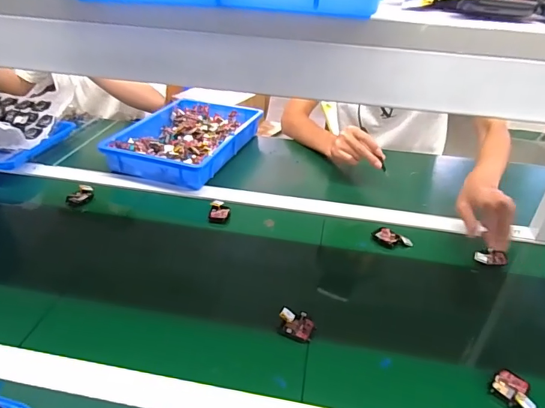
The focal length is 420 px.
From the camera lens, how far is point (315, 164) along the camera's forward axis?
3.230ft

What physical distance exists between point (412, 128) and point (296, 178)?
349mm

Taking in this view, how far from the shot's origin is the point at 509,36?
0.27 meters

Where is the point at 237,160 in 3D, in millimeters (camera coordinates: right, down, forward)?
(-86, -108, 1042)

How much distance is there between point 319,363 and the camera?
53.2cm

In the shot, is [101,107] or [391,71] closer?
[391,71]

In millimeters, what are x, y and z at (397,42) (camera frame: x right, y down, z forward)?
(79, -102, 265)

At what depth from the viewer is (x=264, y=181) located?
3.155ft

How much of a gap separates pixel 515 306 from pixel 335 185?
17.52 inches

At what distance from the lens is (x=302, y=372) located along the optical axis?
0.52 meters

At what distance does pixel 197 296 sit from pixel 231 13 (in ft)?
1.46

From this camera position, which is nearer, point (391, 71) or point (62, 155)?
point (391, 71)

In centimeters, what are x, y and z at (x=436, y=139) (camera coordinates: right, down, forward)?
(43.4, -17.1, 111.4)

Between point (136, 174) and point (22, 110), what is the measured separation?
38.2cm

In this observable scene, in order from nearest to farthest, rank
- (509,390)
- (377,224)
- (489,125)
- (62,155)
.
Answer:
(509,390), (377,224), (489,125), (62,155)

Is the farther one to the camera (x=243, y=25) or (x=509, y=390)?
(x=509, y=390)

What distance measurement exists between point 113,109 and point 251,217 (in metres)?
0.64

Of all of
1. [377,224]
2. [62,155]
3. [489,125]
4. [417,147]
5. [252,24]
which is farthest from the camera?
[417,147]

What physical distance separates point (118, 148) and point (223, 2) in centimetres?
67.4

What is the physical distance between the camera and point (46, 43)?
304mm

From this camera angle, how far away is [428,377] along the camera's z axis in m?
0.51

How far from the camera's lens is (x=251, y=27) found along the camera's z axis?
0.27 meters

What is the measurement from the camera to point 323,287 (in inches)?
45.36
